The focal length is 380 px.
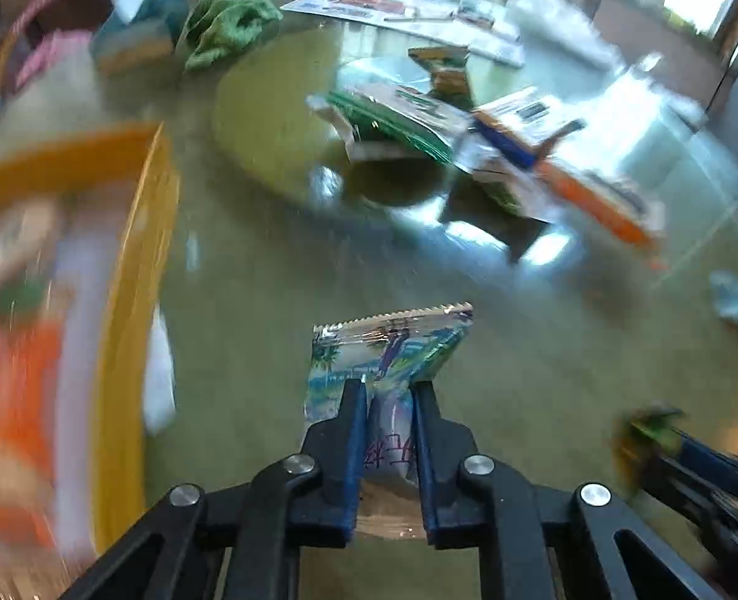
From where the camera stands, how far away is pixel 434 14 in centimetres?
42.5

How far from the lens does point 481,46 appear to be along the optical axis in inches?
14.93

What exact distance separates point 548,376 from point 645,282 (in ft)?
0.456

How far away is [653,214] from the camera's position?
0.737 ft

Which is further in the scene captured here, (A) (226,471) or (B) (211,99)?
(B) (211,99)

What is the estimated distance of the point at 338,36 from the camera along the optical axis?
0.346 meters

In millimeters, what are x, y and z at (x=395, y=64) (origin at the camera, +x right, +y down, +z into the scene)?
(23, -227, 319)

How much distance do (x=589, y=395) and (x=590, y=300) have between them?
7.0cm

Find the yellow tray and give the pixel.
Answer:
(136, 269)

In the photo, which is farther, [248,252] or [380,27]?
[380,27]

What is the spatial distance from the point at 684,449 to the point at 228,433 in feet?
0.744

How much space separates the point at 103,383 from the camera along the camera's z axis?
0.336 feet

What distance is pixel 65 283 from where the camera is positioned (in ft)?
0.504

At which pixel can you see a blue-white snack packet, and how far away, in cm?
[390, 343], 11.8 cm

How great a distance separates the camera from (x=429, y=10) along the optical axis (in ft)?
1.421

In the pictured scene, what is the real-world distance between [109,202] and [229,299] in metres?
0.095

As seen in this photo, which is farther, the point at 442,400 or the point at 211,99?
the point at 211,99

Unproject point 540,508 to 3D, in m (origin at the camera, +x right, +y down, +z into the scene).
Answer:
(0.035, 0.044, 0.066)

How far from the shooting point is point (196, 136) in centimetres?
24.9
